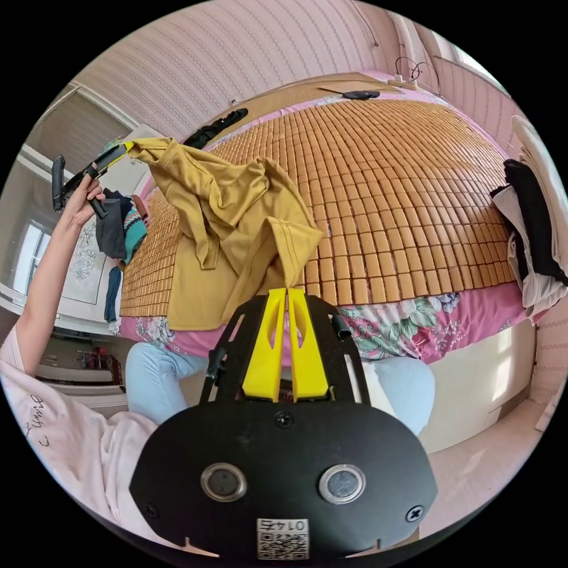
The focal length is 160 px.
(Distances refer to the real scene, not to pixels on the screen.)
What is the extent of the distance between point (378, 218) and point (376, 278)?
0.110 metres

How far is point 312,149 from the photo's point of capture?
34.5cm

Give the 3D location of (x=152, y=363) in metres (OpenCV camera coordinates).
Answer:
(-0.414, 0.229, 0.395)

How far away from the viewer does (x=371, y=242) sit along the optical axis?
0.240 m

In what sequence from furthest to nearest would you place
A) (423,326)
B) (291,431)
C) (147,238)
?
(147,238)
(423,326)
(291,431)

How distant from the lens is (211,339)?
32.3cm

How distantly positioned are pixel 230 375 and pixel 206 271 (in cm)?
34.0

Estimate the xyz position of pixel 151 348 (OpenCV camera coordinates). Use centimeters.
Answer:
(-44.7, 19.4, 42.9)

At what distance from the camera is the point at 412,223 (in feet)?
0.717

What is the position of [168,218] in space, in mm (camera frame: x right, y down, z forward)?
(-470, -291, 542)

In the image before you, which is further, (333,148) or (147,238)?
(147,238)

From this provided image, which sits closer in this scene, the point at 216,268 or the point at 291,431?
the point at 291,431

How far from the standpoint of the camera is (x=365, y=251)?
0.791 ft

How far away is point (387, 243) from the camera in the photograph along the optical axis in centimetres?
23.0

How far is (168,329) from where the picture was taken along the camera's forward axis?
1.259ft

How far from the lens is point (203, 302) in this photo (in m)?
0.341

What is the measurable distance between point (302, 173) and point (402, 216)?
0.244 m

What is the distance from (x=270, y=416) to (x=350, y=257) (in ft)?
0.816

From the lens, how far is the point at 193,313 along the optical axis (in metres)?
0.348

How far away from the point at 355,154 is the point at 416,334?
0.398 m

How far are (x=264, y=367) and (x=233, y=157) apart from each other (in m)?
0.701

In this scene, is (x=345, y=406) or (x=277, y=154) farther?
(x=277, y=154)

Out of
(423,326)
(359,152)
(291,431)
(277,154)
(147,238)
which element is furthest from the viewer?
(147,238)
